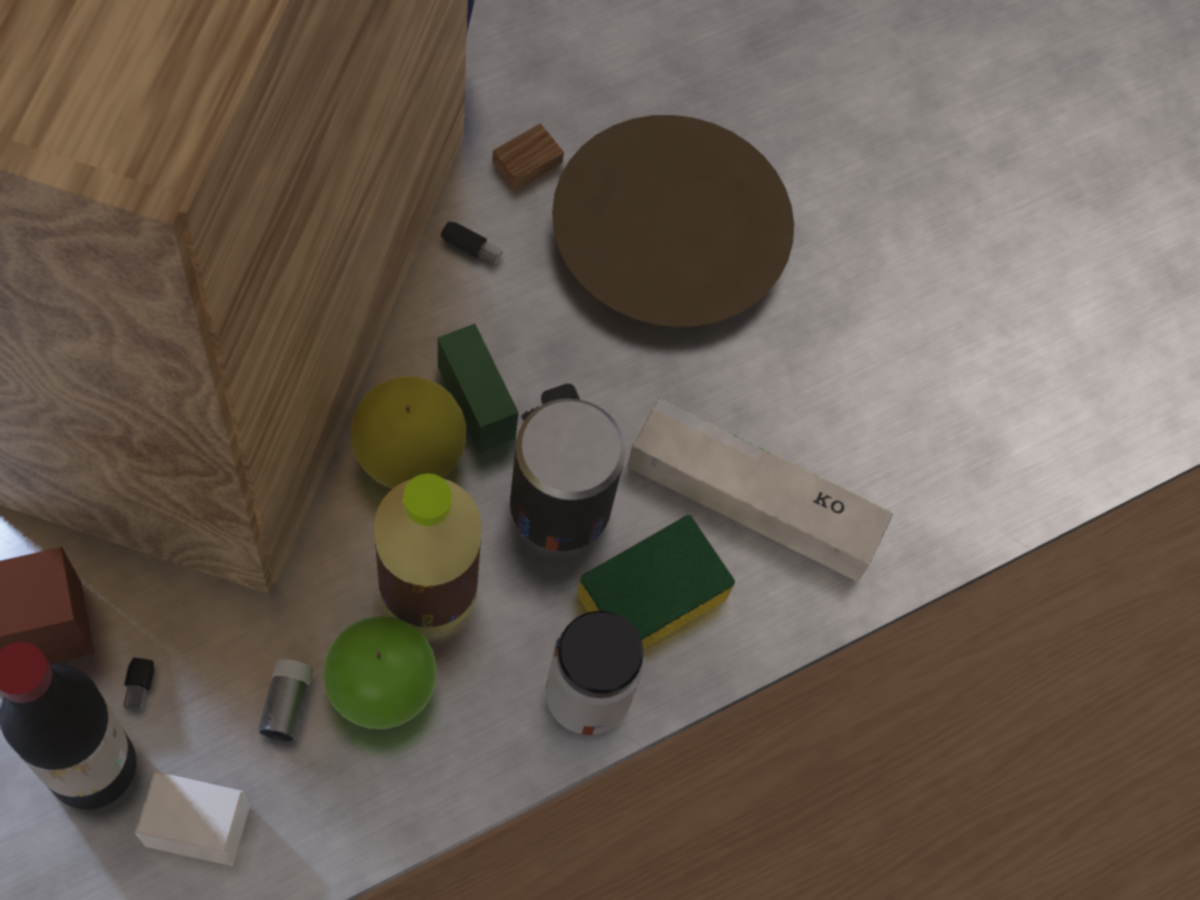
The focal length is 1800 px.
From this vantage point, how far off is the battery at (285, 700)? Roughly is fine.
Roughly 4 ft
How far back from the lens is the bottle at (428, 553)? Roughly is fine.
Roughly 4 ft
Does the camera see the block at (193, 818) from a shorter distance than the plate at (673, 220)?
Yes
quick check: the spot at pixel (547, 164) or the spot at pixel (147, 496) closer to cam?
The spot at pixel (147, 496)
